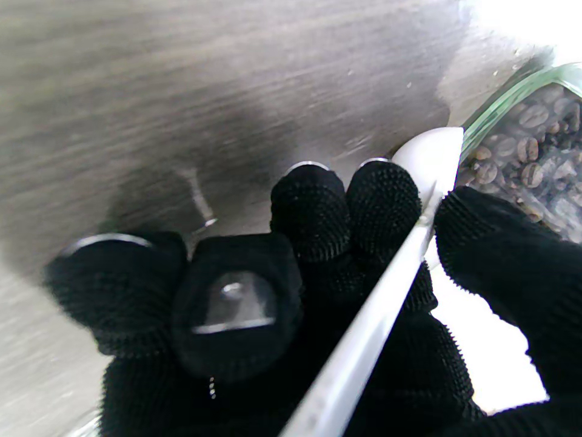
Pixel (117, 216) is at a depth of 6.7 centimeters.
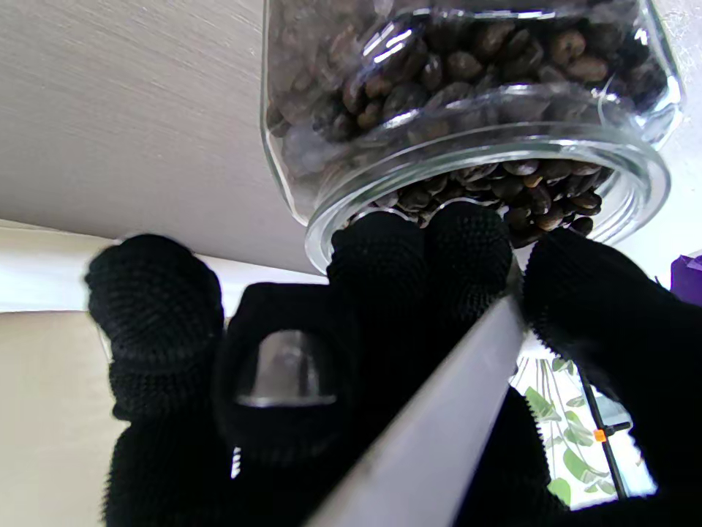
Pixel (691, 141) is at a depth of 31.7 centimeters.
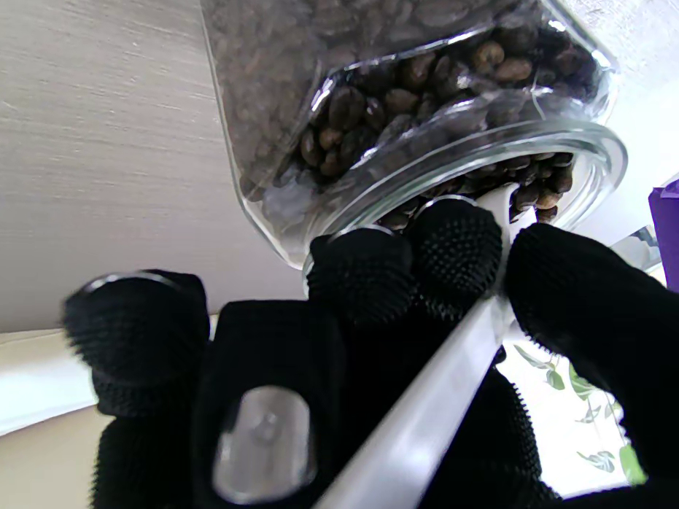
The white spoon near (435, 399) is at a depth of 6.1 centimeters.
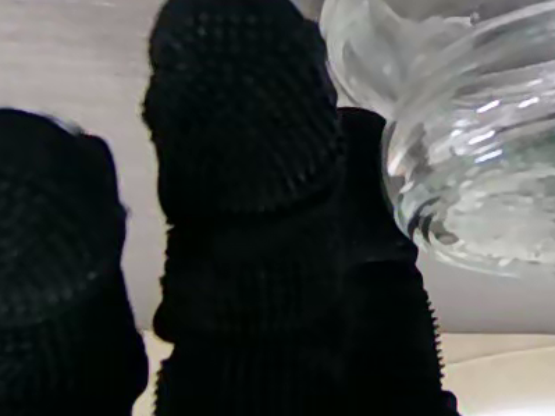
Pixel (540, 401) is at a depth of 35.3 centimeters.
